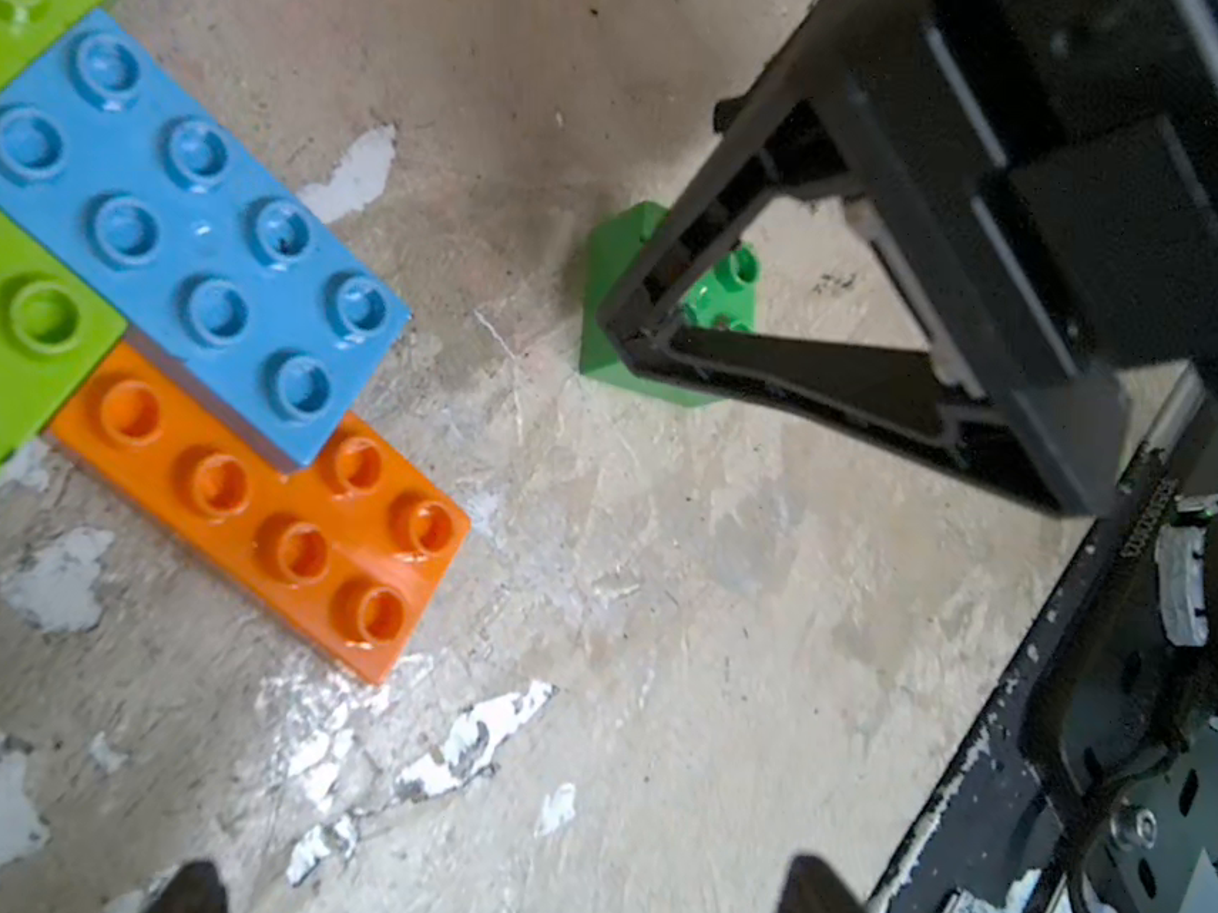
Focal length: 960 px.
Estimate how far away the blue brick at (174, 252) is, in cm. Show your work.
Actual size ≈ 3.0 cm
Edge pixels: (120, 310), (258, 165)
Size in pixels = sqrt((258 - 120)^2 + (310 - 165)^2) = 200 px
Distance from the camera = focal length * actual size / size in pixels = 960 * 3.0 / 200 = 14.4 cm
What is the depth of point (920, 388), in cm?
13.9
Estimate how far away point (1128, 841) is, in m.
0.261
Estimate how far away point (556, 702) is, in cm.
18.4
